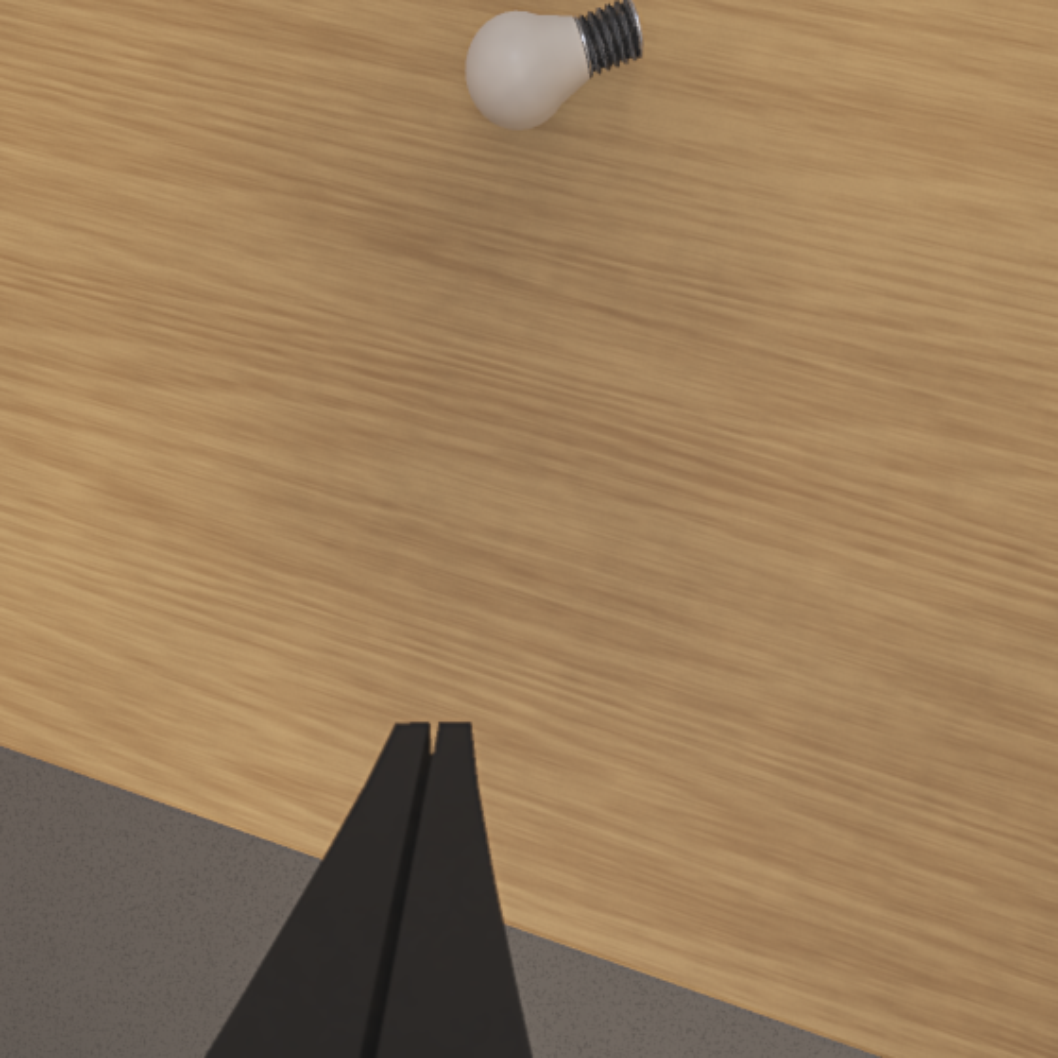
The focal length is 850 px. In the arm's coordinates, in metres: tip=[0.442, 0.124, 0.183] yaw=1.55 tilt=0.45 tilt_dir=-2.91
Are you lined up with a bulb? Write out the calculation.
Bulb: at (545, 59)
Going straight down, the gripper lands at: (541, 638)
Gap right in the image ≈ 0.004 m
Gap up in the image ≈ 0.134 m
Image right, in the arm's axes = (cos(yaw), sin(yaw)) = (cos(1.55), sin(1.55)) = (0.021, 1.000)
Image up, in the arm's axes = (-sin(yaw), cos(yaw)) = (-1.000, 0.021)
Move = gap right * image right + gap up * image up = 0.004 * (0.021, 1.000) + 0.134 * (-1.000, 0.021) = (-0.134, 0.007) m
Target = tip + move = (0.442, 0.124) + (-0.134, 0.007) = (0.308, 0.131) m
Length of the move = sqrt((-0.134)^2 + 0.007^2) = 0.134 m
Lined up (within 0.02 m)? 0.134 >= 0.02, so no
